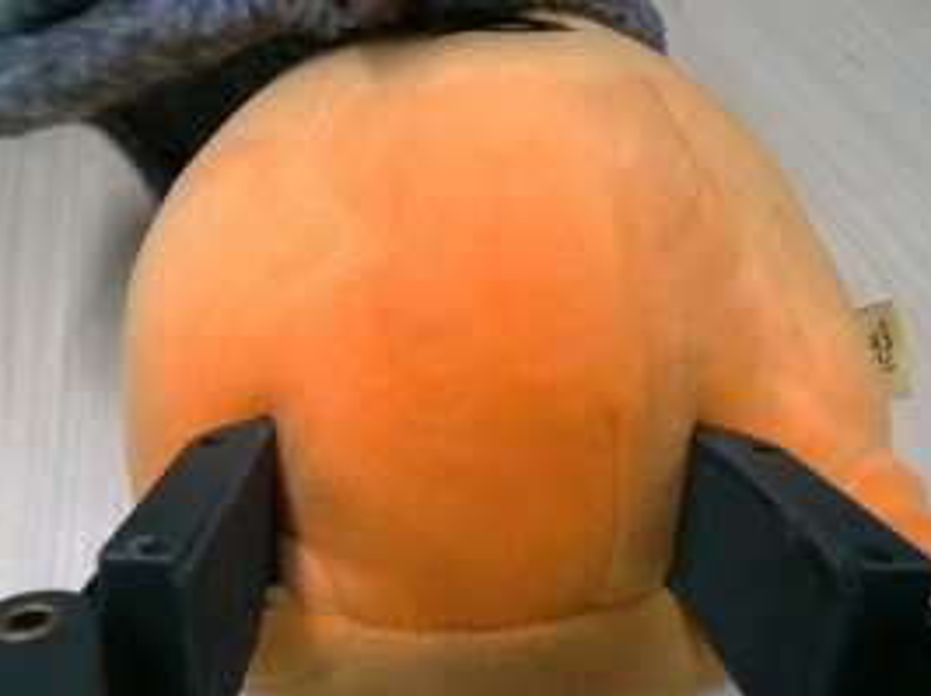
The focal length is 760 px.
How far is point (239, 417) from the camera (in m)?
0.095
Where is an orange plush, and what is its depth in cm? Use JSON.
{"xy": [488, 271], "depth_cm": 8.8}
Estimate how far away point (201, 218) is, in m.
0.099
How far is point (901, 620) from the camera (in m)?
0.066
